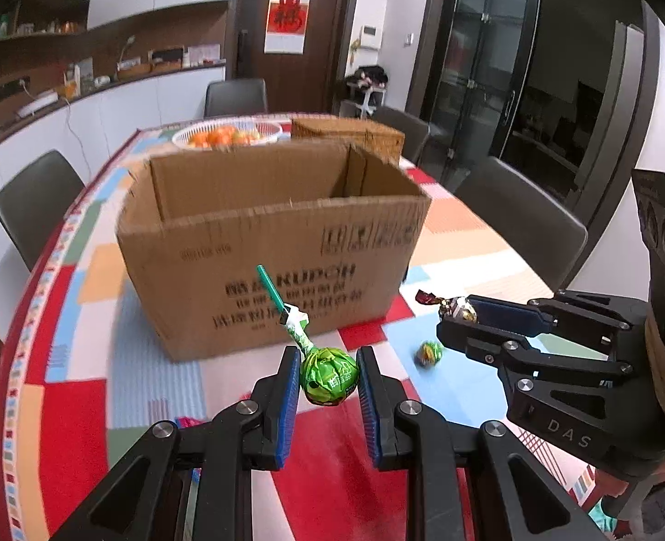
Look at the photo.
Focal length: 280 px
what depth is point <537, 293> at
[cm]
Approx. 38.6 centimetres

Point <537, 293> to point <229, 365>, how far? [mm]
Approx. 469 millimetres

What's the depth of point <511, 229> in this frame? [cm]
Approx. 57.1 centimetres

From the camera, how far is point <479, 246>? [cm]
Approx. 45.8 centimetres

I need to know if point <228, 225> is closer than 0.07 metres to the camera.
No

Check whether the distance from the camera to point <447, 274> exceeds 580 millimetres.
No

